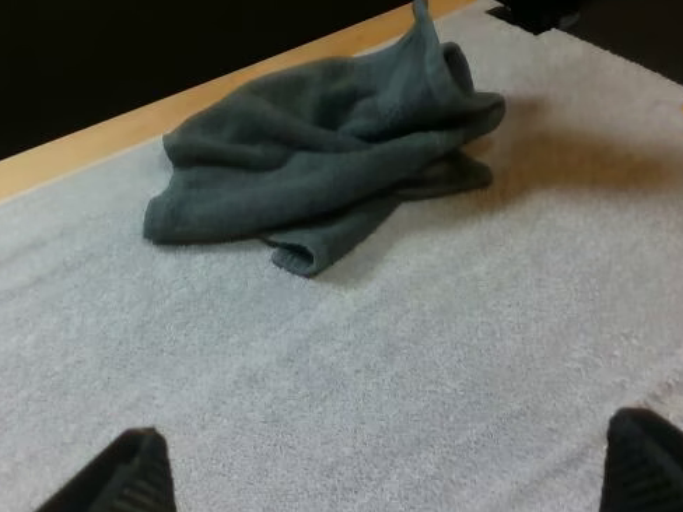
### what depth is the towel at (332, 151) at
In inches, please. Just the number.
26.0

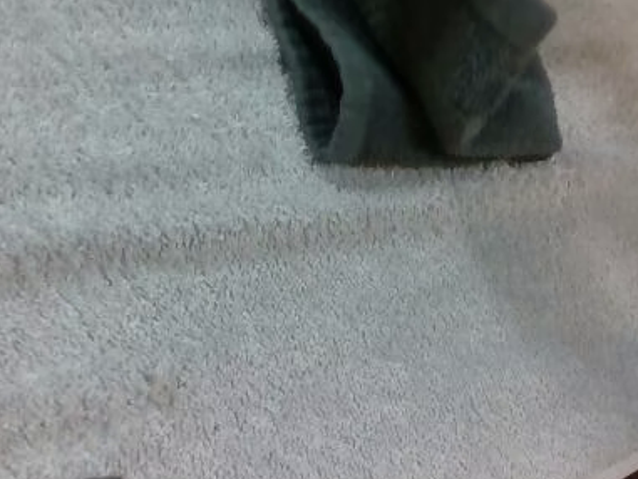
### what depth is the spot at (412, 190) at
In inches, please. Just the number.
16.2

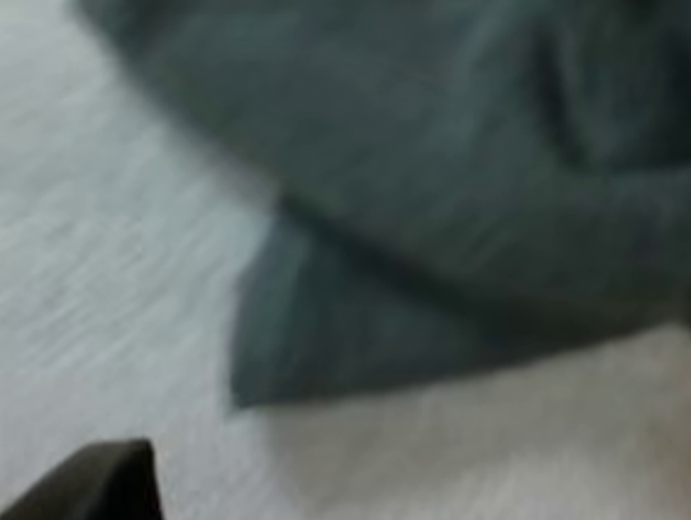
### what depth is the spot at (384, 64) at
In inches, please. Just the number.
13.6

